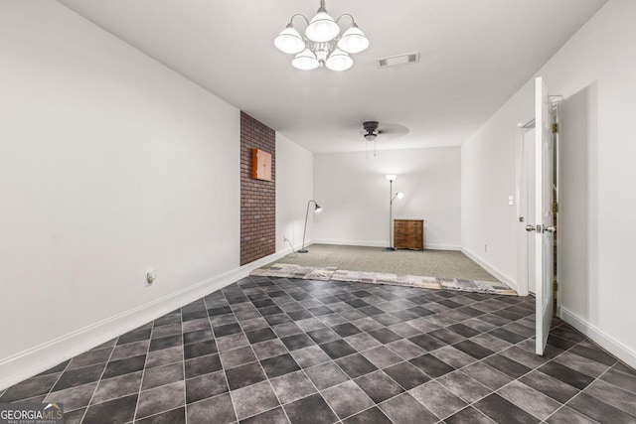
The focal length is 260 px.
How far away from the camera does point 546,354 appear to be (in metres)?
1.91

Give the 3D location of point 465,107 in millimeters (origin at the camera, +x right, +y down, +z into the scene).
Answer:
(2151, -1521, 3850)

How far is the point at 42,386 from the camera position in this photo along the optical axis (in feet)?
5.17

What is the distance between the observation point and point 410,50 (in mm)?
2416

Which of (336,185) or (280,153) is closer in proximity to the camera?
(280,153)

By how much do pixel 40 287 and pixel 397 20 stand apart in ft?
10.4

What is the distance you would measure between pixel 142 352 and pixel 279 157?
4044 mm

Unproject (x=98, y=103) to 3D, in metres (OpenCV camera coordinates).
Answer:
(-1.76, -0.87, 2.12)

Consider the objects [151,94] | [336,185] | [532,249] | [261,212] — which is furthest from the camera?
[336,185]

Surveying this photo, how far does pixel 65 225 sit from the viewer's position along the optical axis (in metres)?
1.90

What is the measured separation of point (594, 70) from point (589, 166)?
721 millimetres

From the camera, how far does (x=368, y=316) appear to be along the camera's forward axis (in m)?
2.59

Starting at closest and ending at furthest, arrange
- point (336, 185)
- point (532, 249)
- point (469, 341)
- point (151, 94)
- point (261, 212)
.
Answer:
point (469, 341) → point (151, 94) → point (532, 249) → point (261, 212) → point (336, 185)

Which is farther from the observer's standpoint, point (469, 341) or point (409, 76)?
point (409, 76)

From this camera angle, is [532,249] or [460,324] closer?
[460,324]

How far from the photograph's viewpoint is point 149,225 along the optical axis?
2.54m

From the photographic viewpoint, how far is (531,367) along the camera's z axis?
68.7 inches

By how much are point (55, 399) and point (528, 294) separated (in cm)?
430

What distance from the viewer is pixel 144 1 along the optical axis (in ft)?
6.10

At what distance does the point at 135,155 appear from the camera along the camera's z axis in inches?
95.0

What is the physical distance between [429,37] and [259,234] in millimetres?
3586

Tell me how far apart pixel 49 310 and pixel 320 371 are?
1907 millimetres

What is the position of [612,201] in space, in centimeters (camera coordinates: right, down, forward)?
(207, -8, 186)
